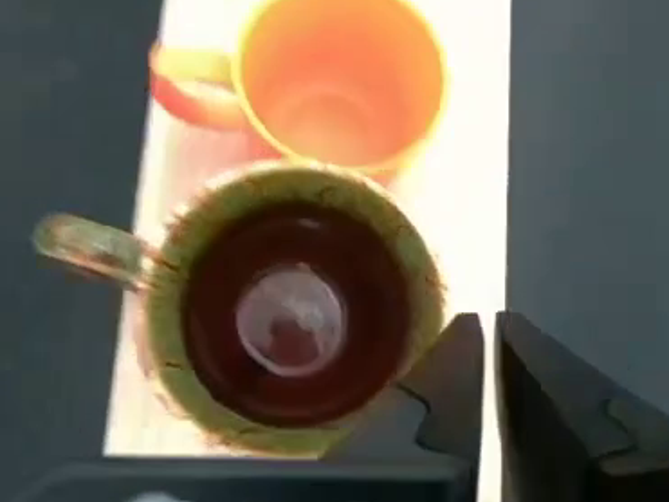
What's the distance to pixel (174, 26) from the camera position? Roughly is fine. Tell me briefly.
Looks like 0.32 metres.

I'd like to know the distance between the brown mug at (291, 315) and pixel (552, 271). Roughly is fine. Tell me briefly.
roughly 0.19 metres

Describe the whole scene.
Two mugs sit close together on a brightly lit white surface, with dark grey areas on either side. The upper mug is orange and yellow, and the lower one has a greenish-yellow rim and a dark reddish-brown inside, with both handles pointing left. Dark gripper jaws reach in from the lower right, next to the lower mug.

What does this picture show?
It shows two mugs seen from above on a bright white surface, with the dark jaws of a gripper at the lower right.

From the camera's point of view, is pixel (642, 242) or the brown mug at (291, 315) farther away? Answer in a sentence.
Pixel (642, 242) is farther.

